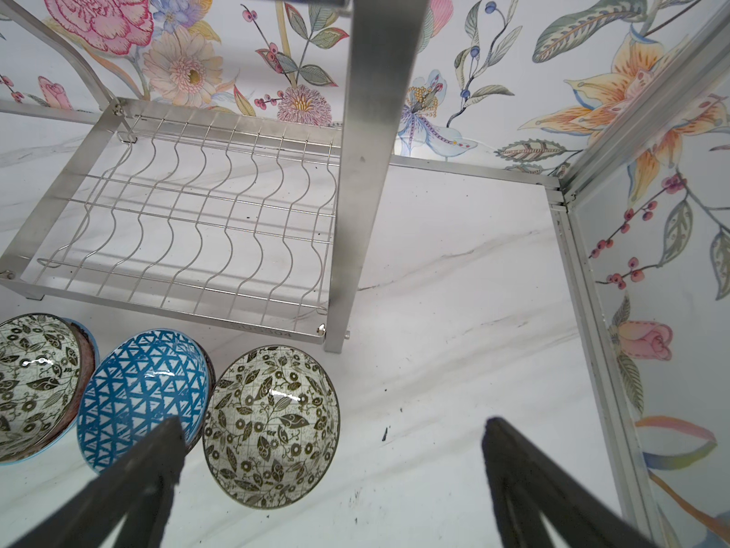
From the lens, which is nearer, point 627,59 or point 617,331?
point 627,59

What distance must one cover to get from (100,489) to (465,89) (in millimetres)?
537

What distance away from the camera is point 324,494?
1.025ft

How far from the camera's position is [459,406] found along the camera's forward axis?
36.4 cm

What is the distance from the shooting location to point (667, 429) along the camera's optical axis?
0.40 metres

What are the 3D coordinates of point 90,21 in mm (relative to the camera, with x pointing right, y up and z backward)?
(-397, 342, -382)

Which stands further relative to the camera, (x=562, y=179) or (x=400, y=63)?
(x=562, y=179)

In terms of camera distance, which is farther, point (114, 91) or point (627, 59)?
point (114, 91)

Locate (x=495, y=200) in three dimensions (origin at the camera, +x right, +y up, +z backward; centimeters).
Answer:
(19.9, 10.9, -49.9)

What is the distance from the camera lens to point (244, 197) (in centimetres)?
43.6

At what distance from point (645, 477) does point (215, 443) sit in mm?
487

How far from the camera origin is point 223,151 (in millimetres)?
465

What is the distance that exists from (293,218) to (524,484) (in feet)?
1.31

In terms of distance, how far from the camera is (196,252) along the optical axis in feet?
1.28

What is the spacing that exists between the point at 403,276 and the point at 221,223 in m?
0.27

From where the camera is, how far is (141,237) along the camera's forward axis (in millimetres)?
368

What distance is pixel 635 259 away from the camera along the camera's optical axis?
45.5 cm

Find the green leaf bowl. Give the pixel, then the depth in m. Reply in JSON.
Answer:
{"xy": [271, 427], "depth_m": 0.301}
